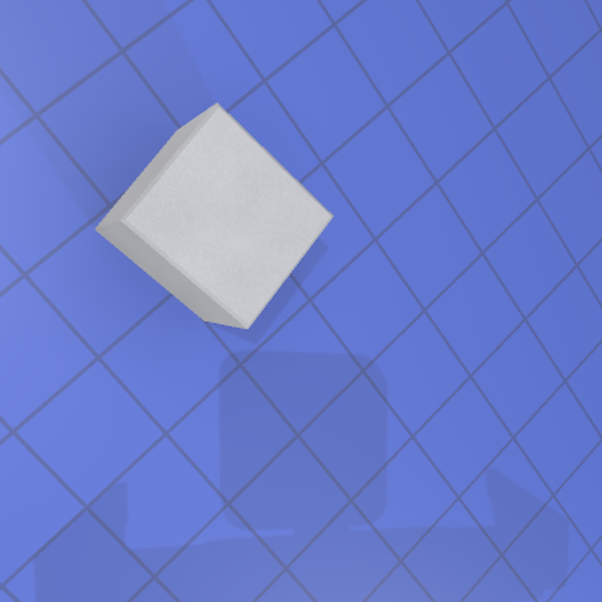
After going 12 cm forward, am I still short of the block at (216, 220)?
no
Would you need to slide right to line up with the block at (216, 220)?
no
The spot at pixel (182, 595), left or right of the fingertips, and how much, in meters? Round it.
left: 0.04 m
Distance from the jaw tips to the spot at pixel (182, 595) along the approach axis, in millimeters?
approximately 99 mm
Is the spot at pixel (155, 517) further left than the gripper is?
yes
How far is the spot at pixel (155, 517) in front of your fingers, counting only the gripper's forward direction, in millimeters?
approximately 101 mm
